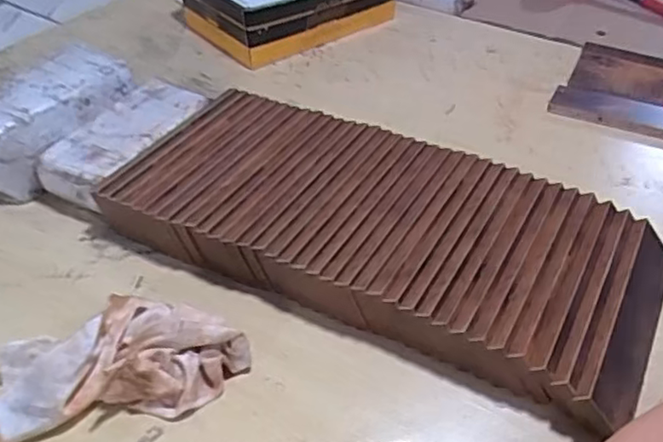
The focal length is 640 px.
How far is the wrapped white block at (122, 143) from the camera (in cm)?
79.7
